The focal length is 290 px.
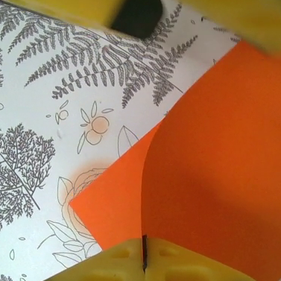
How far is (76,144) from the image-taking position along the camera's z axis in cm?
16.9

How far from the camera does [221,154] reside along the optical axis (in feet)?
0.46

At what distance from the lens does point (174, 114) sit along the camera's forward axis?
0.16 meters

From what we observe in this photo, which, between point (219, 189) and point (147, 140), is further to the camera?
point (147, 140)

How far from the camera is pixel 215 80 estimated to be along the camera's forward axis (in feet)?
0.53

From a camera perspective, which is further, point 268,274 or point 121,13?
point 268,274

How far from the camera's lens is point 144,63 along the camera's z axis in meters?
0.18

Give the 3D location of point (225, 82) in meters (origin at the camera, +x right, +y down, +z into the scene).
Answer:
(0.046, -0.031, 0.157)

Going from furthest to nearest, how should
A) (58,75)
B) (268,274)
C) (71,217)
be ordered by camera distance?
(58,75) → (71,217) → (268,274)

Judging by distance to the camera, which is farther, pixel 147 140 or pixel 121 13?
pixel 147 140

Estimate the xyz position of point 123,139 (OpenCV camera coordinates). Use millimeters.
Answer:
(-10, -1, 165)

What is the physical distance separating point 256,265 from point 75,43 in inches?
6.40

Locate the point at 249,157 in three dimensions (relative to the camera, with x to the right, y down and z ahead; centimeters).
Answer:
(5.1, 0.8, 13.7)

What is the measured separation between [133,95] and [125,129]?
0.070ft

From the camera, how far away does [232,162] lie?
0.453 ft

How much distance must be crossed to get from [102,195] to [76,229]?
23 millimetres

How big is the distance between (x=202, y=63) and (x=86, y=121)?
2.98 inches

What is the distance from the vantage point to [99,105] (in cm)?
17.3

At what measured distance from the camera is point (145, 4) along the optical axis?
0.365ft

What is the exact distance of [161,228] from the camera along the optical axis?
0.14m

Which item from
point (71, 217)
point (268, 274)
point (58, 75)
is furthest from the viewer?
point (58, 75)

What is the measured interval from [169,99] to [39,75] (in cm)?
8.6

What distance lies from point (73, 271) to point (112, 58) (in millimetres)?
138
